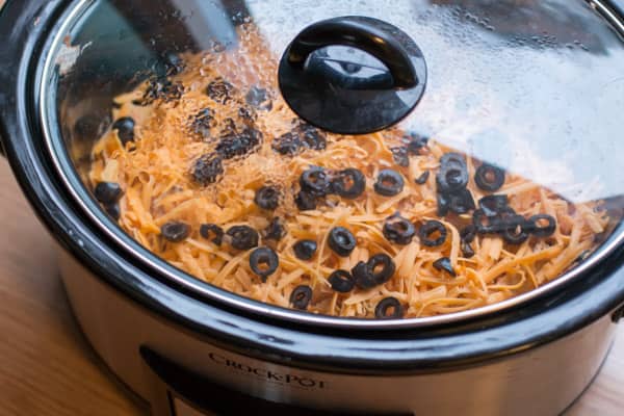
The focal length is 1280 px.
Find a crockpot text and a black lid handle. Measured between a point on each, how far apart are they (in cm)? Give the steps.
Crockpot text: pixel (268, 373), depth ~ 56.2 cm
Black lid handle: pixel (353, 75), depth ~ 61.8 cm
Offset in the image plane ~ 14.2 cm
Depth offset = 61.8 - 56.2 = 5.6 cm
Straight-line distance = sqrt(offset in the image plane**2 + depth offset**2) = sqrt(14.2**2 + 5.6**2) = 15.3 cm
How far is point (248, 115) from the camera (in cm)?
62.5
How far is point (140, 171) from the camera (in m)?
0.619
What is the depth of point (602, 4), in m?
0.667
